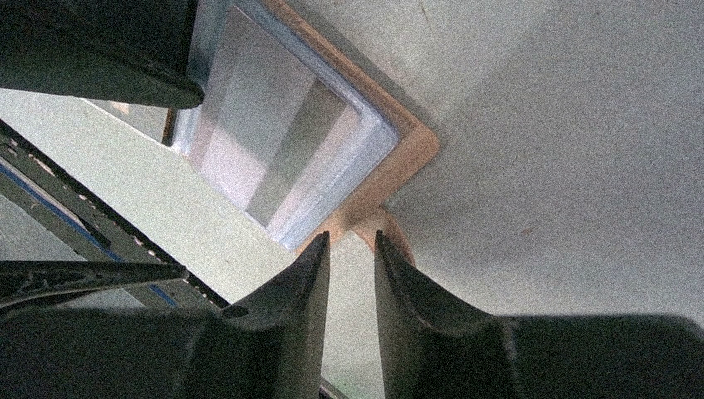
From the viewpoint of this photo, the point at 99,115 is 0.196 m away.
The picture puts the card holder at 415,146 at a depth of 0.117 m.
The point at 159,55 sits 0.131 m from the camera.
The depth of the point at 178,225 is 0.234 m.
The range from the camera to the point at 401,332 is 0.070 m.
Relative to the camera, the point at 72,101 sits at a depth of 0.199 m.
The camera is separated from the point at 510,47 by 0.092 m.
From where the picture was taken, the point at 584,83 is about 0.089 m away.
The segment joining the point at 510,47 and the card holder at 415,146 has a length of 0.039 m.
